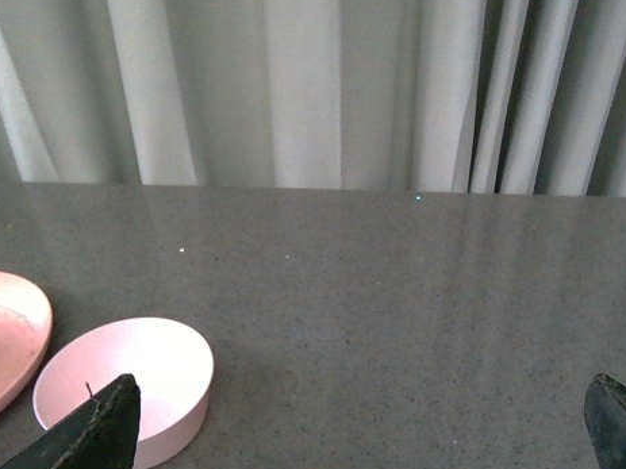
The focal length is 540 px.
(1) Of the small deep bowl seen at x=172, y=371 and point x=60, y=329, which lies nearer to the camera?
Solution: The small deep bowl seen at x=172, y=371
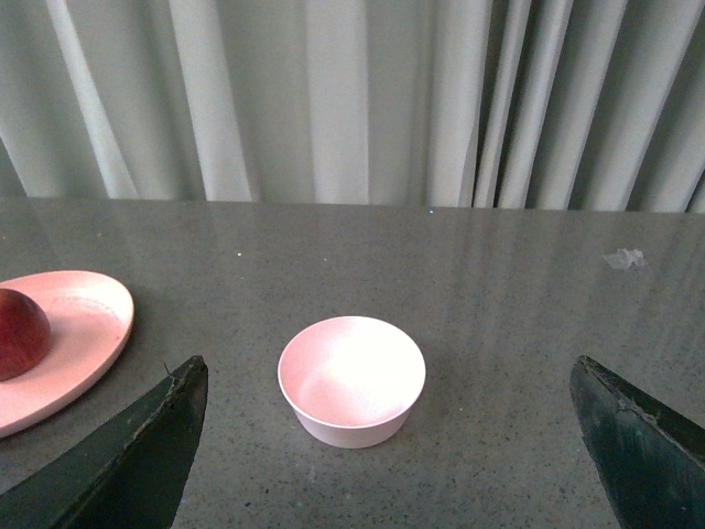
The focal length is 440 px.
(2) Of the small crumpled scrap seen at x=625, y=259 and point x=301, y=349, which lies nearer to the camera?
Solution: Point x=301, y=349
